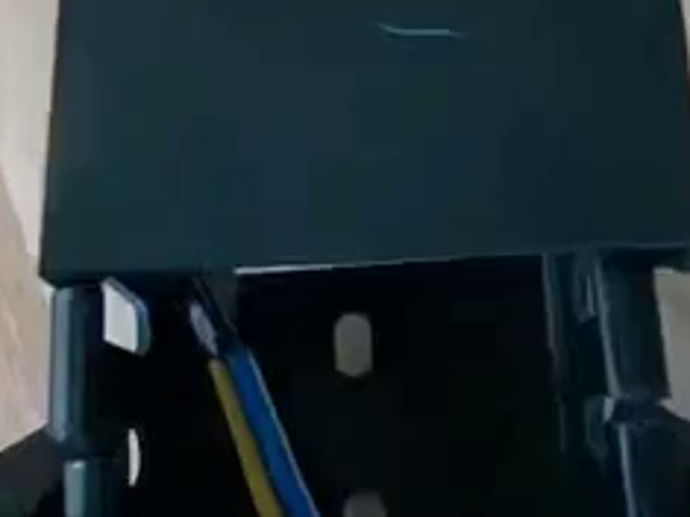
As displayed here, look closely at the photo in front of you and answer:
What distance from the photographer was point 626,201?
7.4 centimetres

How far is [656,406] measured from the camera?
0.078 metres

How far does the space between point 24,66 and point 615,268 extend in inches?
4.15

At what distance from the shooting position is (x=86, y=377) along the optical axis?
82 millimetres

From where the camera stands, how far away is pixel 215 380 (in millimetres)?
104

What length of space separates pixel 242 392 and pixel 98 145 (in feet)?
0.116

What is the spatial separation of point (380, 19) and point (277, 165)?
0.051ft

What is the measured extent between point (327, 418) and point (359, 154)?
4.2 centimetres

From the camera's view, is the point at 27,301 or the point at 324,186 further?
the point at 27,301

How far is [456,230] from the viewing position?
7.4cm

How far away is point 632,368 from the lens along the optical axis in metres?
0.078

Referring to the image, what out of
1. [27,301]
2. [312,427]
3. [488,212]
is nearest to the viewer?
[488,212]

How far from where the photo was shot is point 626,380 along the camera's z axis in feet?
0.254

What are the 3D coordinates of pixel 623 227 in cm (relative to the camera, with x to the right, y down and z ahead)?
(2.1, -0.2, 7.4)

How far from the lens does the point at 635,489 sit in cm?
7.7

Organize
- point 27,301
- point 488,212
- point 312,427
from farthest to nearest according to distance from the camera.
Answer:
point 27,301
point 312,427
point 488,212

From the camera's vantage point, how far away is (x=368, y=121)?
7.7 cm

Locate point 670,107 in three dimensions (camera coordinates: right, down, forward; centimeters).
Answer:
(2.5, -1.2, 7.6)

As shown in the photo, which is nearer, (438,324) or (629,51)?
(629,51)

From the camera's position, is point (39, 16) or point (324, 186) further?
point (39, 16)

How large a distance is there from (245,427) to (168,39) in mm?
43

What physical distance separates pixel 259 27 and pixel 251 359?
0.130 feet

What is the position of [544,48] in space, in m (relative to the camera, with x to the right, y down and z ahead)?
(0.016, -0.017, 0.079)
